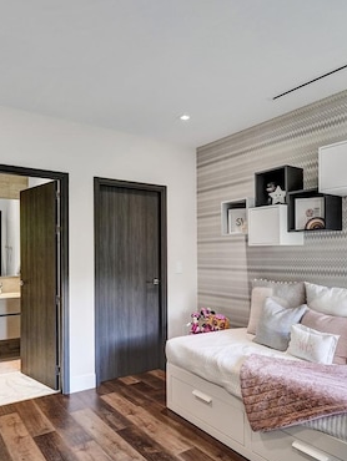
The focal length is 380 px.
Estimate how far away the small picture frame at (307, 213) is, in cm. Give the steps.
Edge pixels: (310, 196), (310, 230)
Real span ~ 28.4 cm
Span in pixels = 230 - 196 = 34 px
Distance from the camera = focal length * real span / span in pixels = 380 * 28.4 / 34 = 317.4 cm
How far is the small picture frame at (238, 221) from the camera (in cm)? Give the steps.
Edge pixels: (237, 208), (237, 234)
Real span ~ 27.6 cm
Span in pixels = 234 - 208 = 26 px
Distance from the camera = focal length * real span / span in pixels = 380 * 27.6 / 26 = 403.4 cm
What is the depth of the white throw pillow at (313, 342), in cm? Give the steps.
Edge pixels: (290, 339), (335, 351)
Real span ~ 31.9 cm
Span in pixels = sqrt((335 - 290)**2 + (351 - 339)**2) = 47 px
Distance from the camera = focal length * real span / span in pixels = 380 * 31.9 / 47 = 257.9 cm
